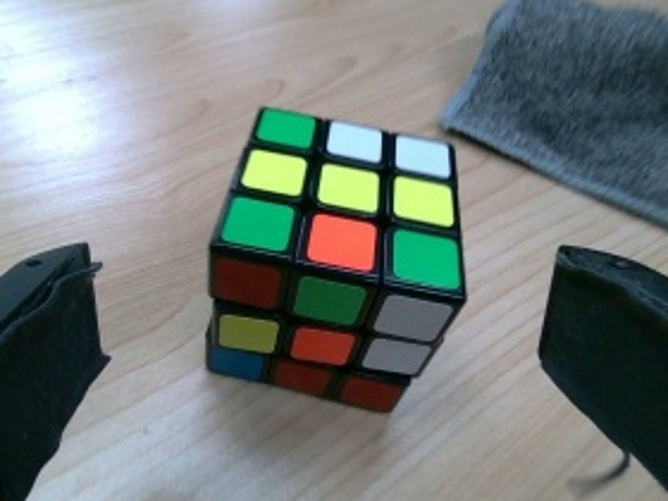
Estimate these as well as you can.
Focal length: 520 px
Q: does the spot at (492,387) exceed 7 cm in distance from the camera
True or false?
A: True.
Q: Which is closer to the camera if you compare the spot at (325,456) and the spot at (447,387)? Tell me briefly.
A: The spot at (325,456) is closer.
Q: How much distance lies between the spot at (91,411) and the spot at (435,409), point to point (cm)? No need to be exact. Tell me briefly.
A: Somewhere around 10 cm.
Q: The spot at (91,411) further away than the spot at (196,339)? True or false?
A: False.
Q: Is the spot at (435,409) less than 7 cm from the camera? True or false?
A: False.
